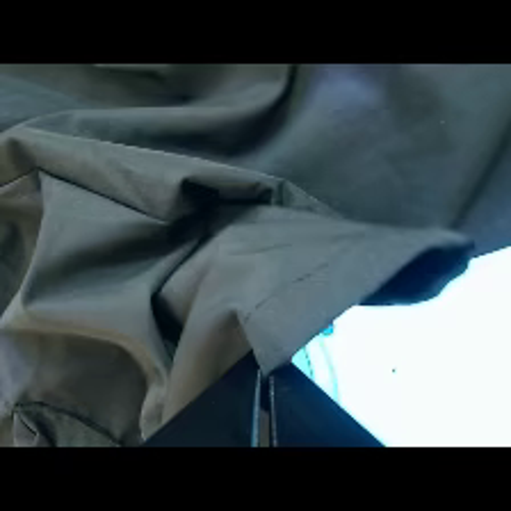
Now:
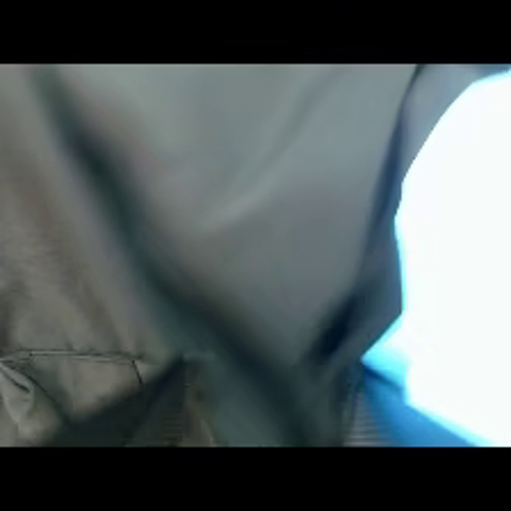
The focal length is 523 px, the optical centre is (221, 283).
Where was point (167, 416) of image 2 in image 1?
on the gripper
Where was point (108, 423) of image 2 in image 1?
on the gripper
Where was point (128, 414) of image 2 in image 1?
on the gripper
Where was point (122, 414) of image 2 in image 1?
on the gripper
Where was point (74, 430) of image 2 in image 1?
on the gripper
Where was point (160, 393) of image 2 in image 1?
on the gripper
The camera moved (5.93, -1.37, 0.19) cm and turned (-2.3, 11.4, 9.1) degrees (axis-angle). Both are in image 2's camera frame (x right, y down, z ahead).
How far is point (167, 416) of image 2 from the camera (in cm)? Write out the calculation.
In image 1: it moves with the camera, so can't triangulate
Estimated depth ≈ 12.9 cm
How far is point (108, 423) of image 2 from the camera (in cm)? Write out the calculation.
In image 1: it moves with the camera, so can't triangulate
Estimated depth ≈ 11.2 cm
